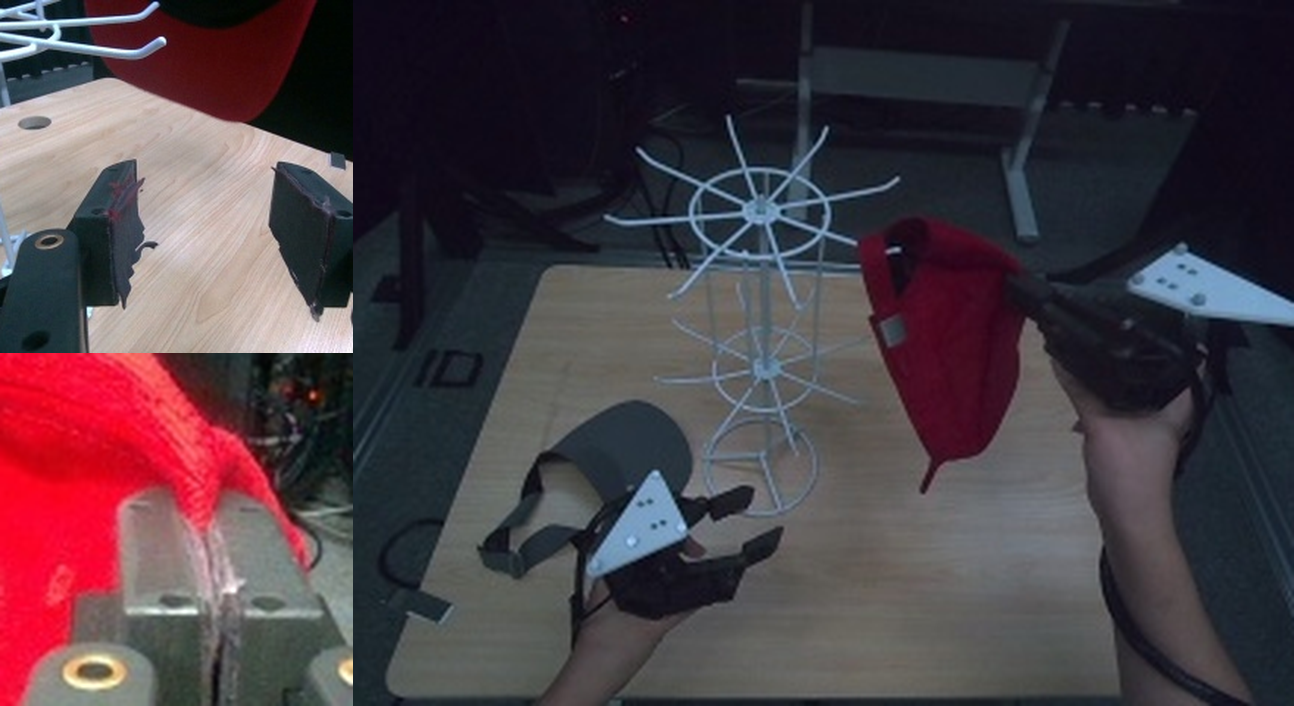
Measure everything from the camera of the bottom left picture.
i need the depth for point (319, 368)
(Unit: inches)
83.6 inches.

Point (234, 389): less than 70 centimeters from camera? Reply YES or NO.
NO.

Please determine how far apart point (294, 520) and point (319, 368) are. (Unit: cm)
42.2 centimeters.

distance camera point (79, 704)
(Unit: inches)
2.6 inches.

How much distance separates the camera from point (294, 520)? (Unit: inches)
86.2 inches.

